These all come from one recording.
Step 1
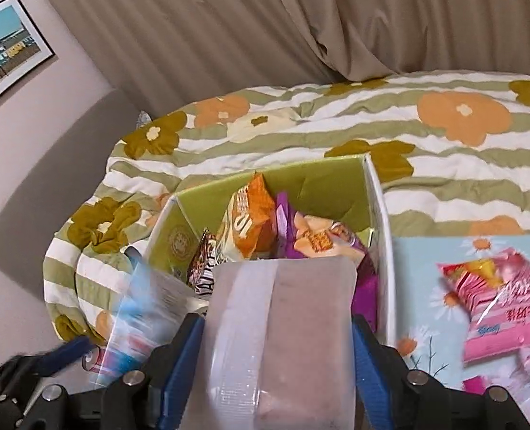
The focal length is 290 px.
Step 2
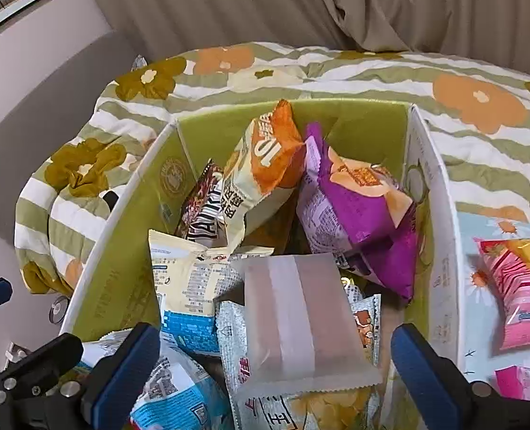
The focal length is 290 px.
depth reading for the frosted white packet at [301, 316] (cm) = 16.5
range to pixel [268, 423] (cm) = 16.3
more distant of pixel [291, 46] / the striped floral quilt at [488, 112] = pixel [291, 46]
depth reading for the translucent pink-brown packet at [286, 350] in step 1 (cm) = 8.6
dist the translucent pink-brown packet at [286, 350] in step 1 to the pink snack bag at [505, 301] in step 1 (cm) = 22.7
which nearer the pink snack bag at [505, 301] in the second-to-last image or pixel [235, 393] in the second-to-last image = pixel [235, 393] in the second-to-last image
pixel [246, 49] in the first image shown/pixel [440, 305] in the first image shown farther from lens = pixel [246, 49] in the first image shown
